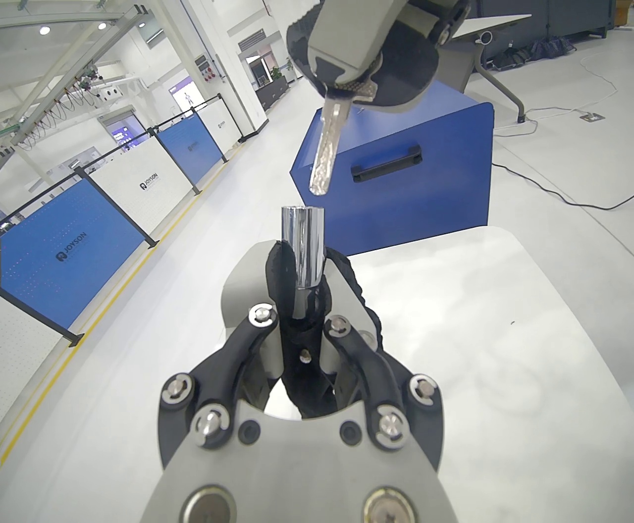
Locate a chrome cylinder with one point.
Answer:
[301, 247]

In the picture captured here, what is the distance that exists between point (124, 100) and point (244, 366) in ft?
23.972

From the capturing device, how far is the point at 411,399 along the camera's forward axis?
0.225ft

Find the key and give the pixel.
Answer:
(324, 153)

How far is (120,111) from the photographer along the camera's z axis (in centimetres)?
487.9

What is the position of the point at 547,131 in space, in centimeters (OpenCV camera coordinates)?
(174.0, -95.5, 153.4)

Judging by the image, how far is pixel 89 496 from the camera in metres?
1.007

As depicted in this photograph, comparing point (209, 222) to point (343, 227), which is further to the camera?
point (209, 222)

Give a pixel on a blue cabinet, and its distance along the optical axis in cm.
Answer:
(396, 168), 47.0 cm

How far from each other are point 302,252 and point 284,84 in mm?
8716

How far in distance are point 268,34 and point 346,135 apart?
7.746 meters

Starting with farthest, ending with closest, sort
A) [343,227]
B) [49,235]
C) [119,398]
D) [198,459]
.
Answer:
[49,235]
[119,398]
[343,227]
[198,459]

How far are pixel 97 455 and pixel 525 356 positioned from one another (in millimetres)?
1899

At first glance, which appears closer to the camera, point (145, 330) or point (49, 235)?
point (145, 330)

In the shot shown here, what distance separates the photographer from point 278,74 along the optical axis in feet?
21.451

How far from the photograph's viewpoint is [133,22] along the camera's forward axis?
4.056 meters

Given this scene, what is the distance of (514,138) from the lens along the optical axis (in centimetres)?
163.2

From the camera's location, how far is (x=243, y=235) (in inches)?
89.58

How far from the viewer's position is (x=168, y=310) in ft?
6.226

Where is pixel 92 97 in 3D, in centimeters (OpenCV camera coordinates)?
(-445.6, -356.6, 459.1)
